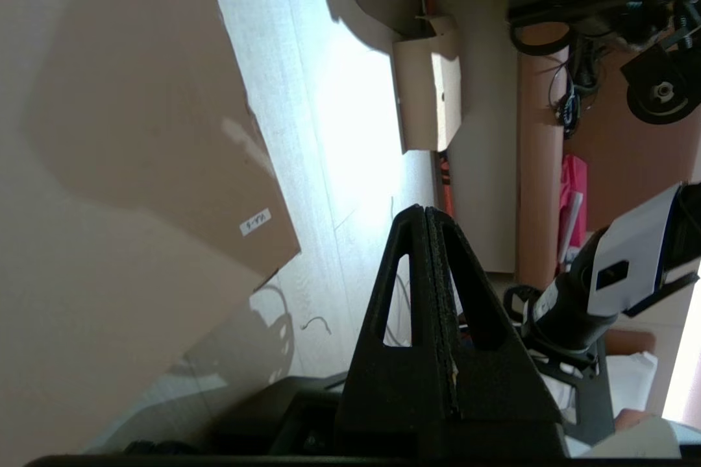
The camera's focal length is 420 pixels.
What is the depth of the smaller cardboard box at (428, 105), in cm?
105.6
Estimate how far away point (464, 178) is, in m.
1.446
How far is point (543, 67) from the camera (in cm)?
116.8
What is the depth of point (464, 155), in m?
1.404
